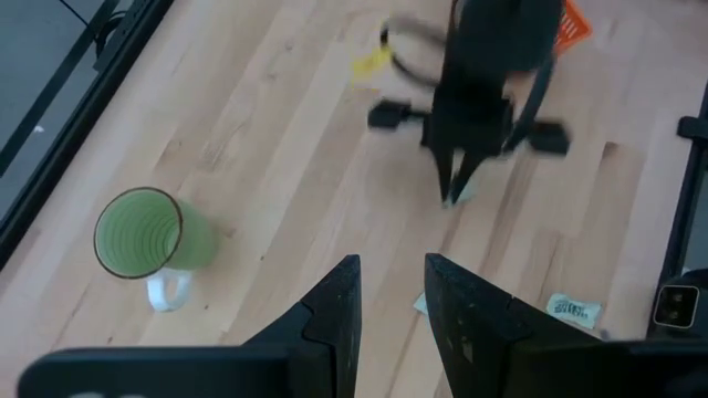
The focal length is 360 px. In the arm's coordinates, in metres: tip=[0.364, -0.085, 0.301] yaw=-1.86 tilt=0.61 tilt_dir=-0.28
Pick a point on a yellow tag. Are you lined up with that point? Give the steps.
Yellow tag: at (374, 61)
Spot straight below the gripper: (369, 290)
Gap right in the picture ~ 0.010 m
Gap up in the picture ~ 0.303 m
Picture right, in the arm's axes = (cos(yaw), sin(yaw)) = (cos(-1.86), sin(-1.86)) = (-0.285, -0.958)
Picture up, in the arm's axes = (-sin(yaw), cos(yaw)) = (0.958, -0.285)
Move = gap right * picture right + gap up * picture up = 0.010 * (-0.285, -0.958) + 0.303 * (0.958, -0.285) = (0.287, -0.096) m
Goal = tip + move = (0.364, -0.085) + (0.287, -0.096) = (0.651, -0.181) m
Length of the move = sqrt(0.287**2 + (-0.096)**2) = 0.303 m
Lined up (within 0.02 m)? 0.303 >= 0.02, so no
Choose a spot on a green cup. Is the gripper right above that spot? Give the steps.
Green cup: at (153, 236)
Spot straight below the gripper: (369, 290)
Gap right in the picture ~ -0.242 m
Gap up in the picture ~ 0.057 m
Picture right, in the arm's axes = (cos(yaw), sin(yaw)) = (cos(-1.86), sin(-1.86)) = (-0.285, -0.958)
Picture up, in the arm's axes = (-sin(yaw), cos(yaw)) = (0.958, -0.285)
Move = gap right * picture right + gap up * picture up = -0.242 * (-0.285, -0.958) + 0.057 * (0.958, -0.285) = (0.124, 0.216) m
Goal = tip + move = (0.364, -0.085) + (0.124, 0.216) = (0.488, 0.131) m
Length of the move = sqrt(0.124**2 + 0.216**2) = 0.249 m
Lined up (within 0.02 m)? 0.249 >= 0.02, so no
